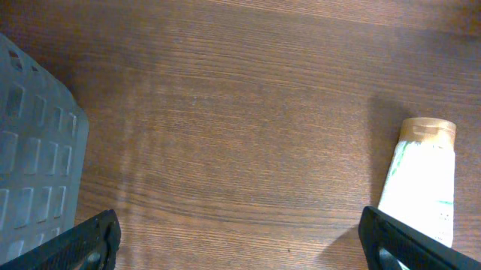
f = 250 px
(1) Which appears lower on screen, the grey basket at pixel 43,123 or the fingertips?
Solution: the fingertips
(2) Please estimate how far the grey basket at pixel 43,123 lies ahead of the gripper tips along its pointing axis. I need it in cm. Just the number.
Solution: 11.3
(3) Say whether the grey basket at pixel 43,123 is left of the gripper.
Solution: yep
